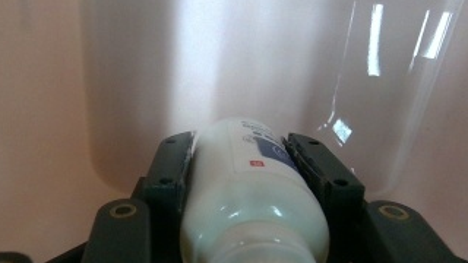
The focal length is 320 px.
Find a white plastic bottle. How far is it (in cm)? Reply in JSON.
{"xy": [253, 235], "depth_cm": 6.1}
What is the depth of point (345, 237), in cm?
7.5
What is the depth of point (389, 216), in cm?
6.8
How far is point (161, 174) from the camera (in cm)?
7.8
